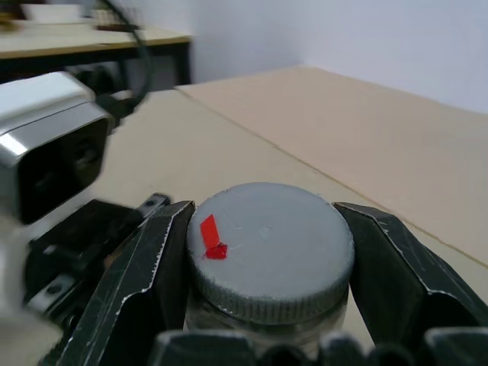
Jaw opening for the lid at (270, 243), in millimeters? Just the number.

42

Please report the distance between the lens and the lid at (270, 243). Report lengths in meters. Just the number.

0.080

